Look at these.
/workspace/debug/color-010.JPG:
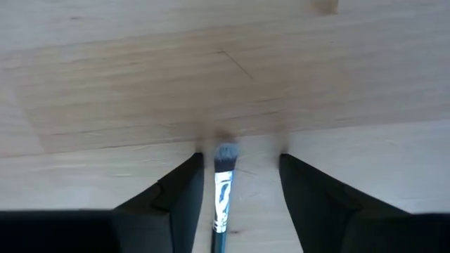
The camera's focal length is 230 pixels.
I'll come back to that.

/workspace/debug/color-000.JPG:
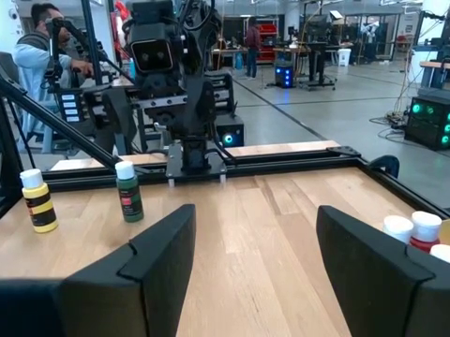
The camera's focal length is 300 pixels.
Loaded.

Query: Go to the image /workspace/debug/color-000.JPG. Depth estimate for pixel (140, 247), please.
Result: About 7.1 cm.
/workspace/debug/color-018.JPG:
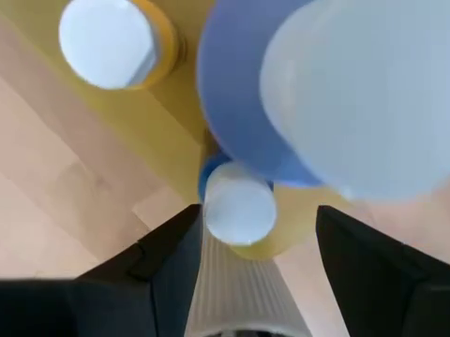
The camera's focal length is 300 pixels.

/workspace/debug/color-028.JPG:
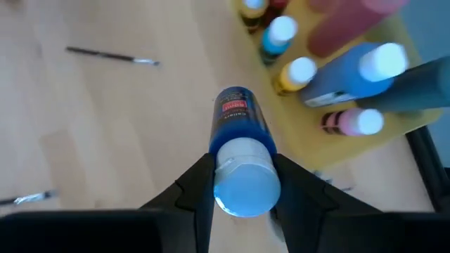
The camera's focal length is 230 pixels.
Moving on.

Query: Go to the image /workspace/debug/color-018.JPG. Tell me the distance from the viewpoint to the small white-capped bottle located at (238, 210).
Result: About 11.2 cm.
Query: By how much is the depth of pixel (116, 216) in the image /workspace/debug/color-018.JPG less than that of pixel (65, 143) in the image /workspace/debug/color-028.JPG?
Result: 11.9 cm.
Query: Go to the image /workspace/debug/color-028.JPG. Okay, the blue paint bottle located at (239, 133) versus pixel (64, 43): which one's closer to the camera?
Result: The blue paint bottle located at (239, 133).
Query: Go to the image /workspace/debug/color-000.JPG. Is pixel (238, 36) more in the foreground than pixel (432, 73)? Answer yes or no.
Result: No.
